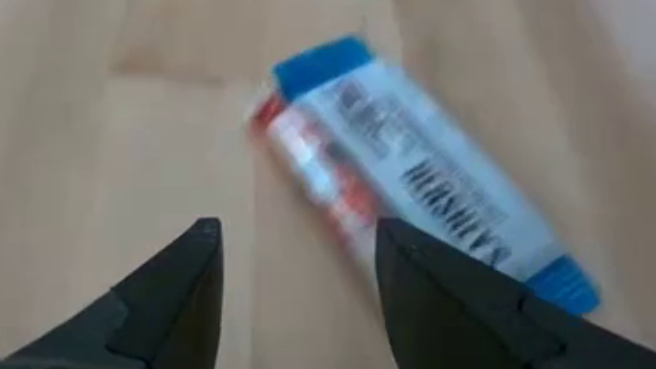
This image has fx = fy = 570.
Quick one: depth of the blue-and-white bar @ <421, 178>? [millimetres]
Around 148 millimetres
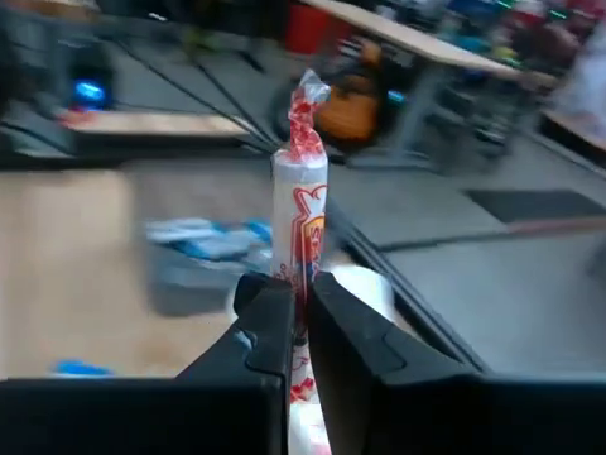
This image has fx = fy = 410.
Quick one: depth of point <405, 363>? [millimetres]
Around 64 millimetres
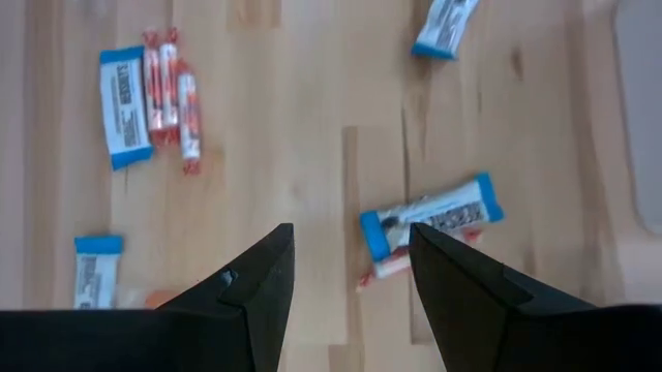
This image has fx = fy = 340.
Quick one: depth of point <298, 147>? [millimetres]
Around 246 millimetres
